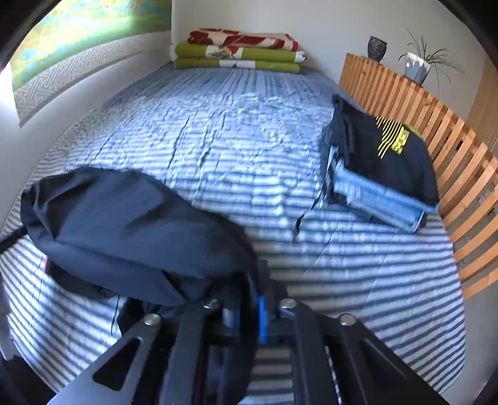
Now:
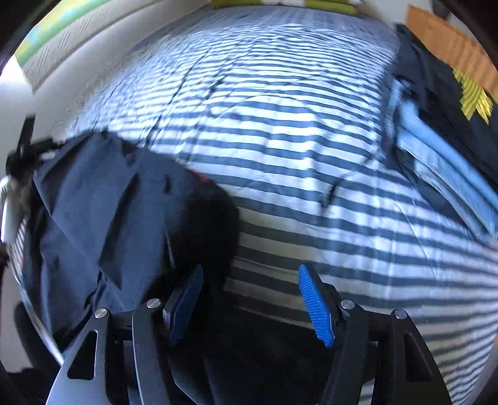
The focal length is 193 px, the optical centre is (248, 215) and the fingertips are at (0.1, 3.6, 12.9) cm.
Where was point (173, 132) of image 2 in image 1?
[181, 192]
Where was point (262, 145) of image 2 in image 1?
[249, 200]
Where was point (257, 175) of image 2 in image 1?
[250, 221]
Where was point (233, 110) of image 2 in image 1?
[223, 178]
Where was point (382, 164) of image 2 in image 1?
[325, 203]
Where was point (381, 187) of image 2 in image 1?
[327, 217]
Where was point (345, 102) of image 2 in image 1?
[297, 165]
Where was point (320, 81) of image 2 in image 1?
[278, 151]
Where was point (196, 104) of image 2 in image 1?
[194, 172]
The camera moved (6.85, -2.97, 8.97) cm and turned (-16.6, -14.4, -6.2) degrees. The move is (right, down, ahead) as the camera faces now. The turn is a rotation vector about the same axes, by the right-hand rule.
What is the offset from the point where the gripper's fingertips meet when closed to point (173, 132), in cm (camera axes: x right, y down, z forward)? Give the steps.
In image 1: (181, 192)
Lens distortion: too large to triangulate
Depth by eye ≈ 22.0 cm
Right of the camera ≈ -9.8 cm
Down from the camera ≈ -10.7 cm
From the fingertips = (right, down, depth) − fingertips = (-9.8, -10.7, 22.0) − (0.1, 3.6, 12.9) = (-9.9, -14.3, 9.1) cm
Between the fingers? no
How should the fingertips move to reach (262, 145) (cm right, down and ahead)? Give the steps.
In image 1: (249, 200)
Lens distortion: small
With the camera's turn undone = (249, 200) rotated by (16.6, 14.4, 6.2) degrees = (306, 142)
Parallax in x = 306 − 262 = 44 px
Pixels from centre = 306 − 248 = 58 px
Depth = (focal length × move right − pixels from centre × move ahead) / parallax = (193 × 6.85 − 58 × 8.97) / 44 = (1322.05 − 520.26) / 44 = 801.79 / 44 = 18.2 cm
Right of the camera ≈ 1.4 cm
Down from the camera ≈ -7.0 cm
From the fingertips = (right, down, depth) − fingertips = (1.4, -7.0, 18.2) − (0.1, 3.6, 12.9) = (1.3, -10.6, 5.3) cm
Between the fingers? no
